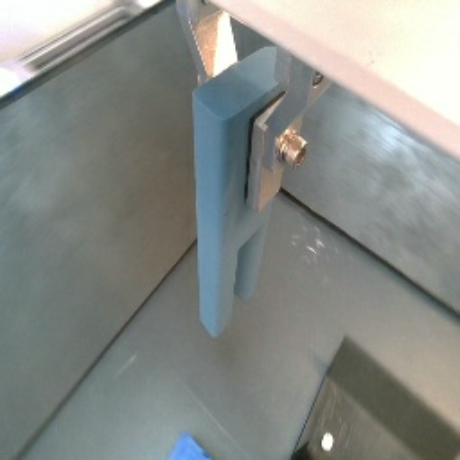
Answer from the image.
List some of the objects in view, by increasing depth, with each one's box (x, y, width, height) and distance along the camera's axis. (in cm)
bright blue object: [194, 47, 86, 291], 17.3 cm
dark gray metal bracket: [291, 340, 169, 120], 29.0 cm

